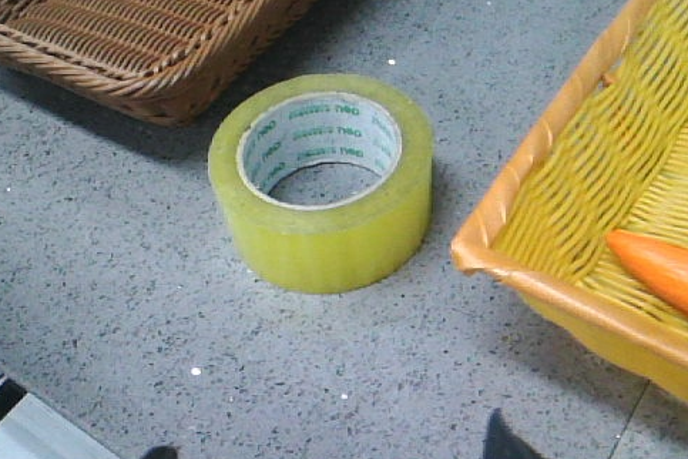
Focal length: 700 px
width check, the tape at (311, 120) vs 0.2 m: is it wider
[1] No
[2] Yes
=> 1
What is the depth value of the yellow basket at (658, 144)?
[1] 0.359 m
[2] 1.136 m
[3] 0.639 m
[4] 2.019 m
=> 1
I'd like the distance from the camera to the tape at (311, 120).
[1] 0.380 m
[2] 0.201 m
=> 1
